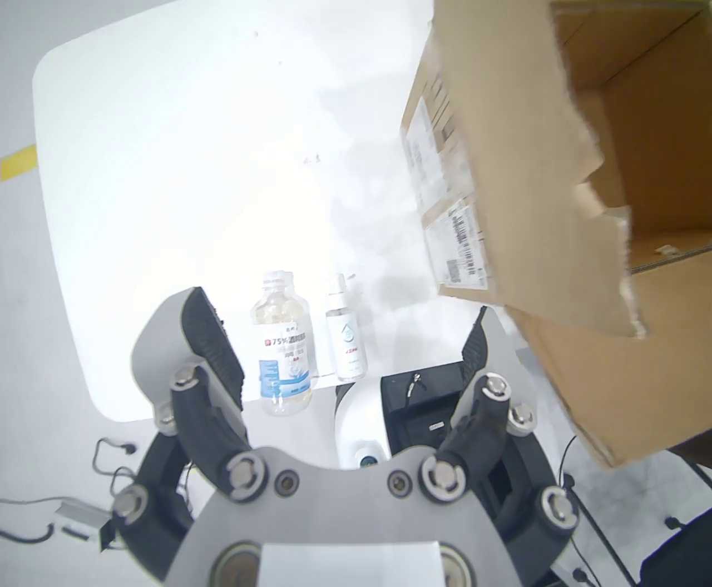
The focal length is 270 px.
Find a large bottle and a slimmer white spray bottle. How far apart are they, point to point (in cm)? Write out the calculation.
Large bottle: at (280, 317), depth ≈ 32.4 cm
Slimmer white spray bottle: at (347, 345), depth ≈ 33.8 cm
Gap in the image plane ≈ 9.0 cm
Depth gap = 33.8 − 32.4 = 1.4 cm
Total distance = √(gap in the image plane² + depth gap²) = √(9.0² + 1.4²) = 9.1 cm
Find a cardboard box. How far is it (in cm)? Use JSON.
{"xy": [557, 129], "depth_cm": 10.1}
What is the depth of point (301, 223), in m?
0.366
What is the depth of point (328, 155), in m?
0.360
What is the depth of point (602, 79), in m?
0.311
